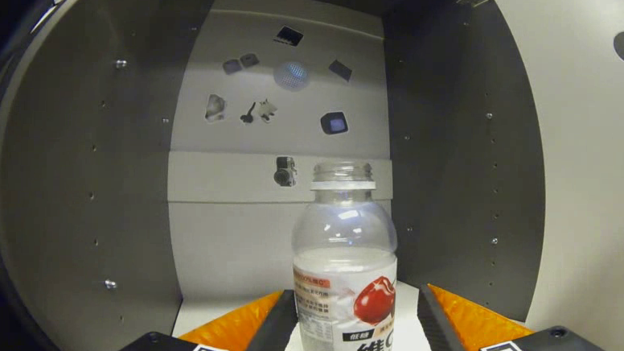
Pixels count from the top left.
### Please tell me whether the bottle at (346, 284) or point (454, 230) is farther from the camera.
Point (454, 230)

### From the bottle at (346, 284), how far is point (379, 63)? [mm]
453mm

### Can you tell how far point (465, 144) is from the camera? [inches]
10.3in

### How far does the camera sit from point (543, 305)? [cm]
13.1cm

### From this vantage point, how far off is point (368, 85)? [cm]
42.0cm

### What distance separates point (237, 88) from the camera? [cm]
35.3cm

